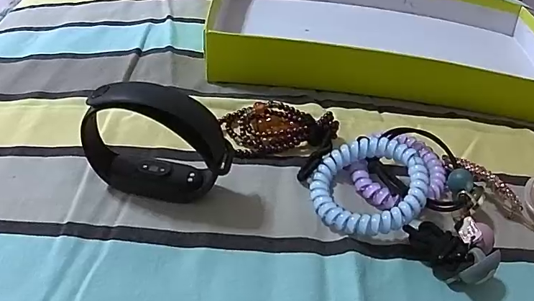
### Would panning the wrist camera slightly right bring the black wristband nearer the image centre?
no

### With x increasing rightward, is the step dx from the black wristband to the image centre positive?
yes

